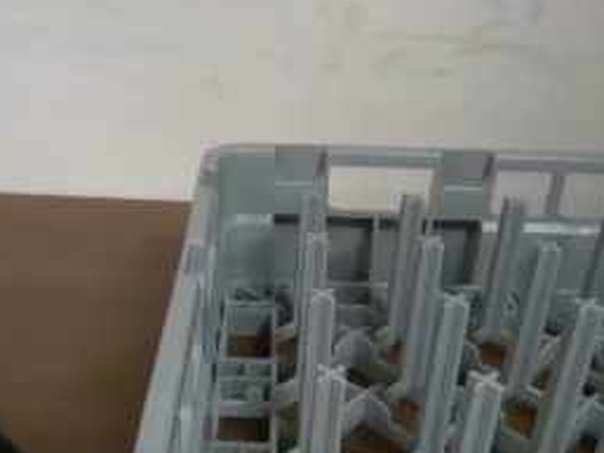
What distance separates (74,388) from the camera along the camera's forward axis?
39.7 cm

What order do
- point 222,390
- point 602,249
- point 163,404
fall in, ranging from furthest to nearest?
point 602,249, point 222,390, point 163,404

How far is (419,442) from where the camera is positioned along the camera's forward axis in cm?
34.2

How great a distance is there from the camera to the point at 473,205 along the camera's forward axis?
1.499 ft

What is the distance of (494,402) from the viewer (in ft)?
0.866

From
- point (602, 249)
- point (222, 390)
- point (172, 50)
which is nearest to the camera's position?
point (222, 390)

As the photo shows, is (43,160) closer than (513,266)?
No

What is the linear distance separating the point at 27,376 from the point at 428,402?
0.217 metres

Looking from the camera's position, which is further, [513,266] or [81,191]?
[81,191]

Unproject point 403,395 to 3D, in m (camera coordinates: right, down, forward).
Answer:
(0.050, 0.086, 0.384)

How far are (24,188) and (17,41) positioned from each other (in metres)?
0.121

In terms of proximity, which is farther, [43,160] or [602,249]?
[43,160]

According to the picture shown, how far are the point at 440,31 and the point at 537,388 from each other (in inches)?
11.44

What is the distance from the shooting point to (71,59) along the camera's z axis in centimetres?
58.5

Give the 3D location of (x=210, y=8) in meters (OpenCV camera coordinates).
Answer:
(-0.069, -0.159, 0.571)

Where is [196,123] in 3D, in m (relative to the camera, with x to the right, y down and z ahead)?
(-0.084, -0.080, 0.605)

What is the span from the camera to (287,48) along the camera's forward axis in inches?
22.97

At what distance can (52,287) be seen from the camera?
494mm

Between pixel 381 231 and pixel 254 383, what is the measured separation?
0.139 meters

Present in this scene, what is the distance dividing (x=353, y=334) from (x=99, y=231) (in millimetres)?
249

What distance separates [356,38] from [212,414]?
1.101ft

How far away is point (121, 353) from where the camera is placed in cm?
42.8

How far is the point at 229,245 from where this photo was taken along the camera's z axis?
0.461 meters
